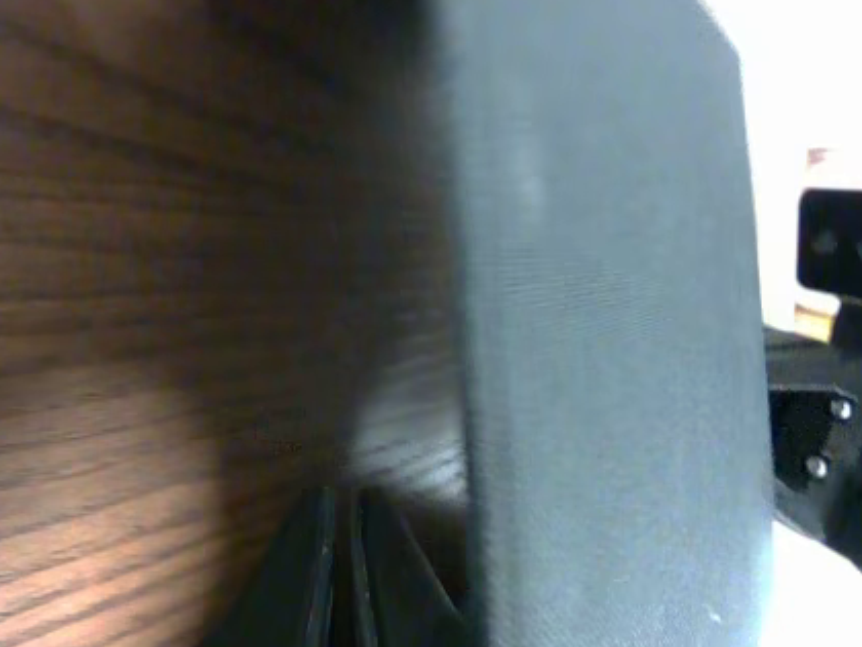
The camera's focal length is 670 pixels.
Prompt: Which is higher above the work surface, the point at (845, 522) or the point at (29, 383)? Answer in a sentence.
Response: It's the point at (845, 522).

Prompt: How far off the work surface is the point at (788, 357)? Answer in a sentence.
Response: It's 7.9 cm up.

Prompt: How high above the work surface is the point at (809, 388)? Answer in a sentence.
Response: Its height is 8.5 cm.

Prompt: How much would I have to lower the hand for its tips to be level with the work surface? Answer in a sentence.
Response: I'd estimate 4.1 cm.

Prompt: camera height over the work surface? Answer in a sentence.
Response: The camera is at 9.9 cm.

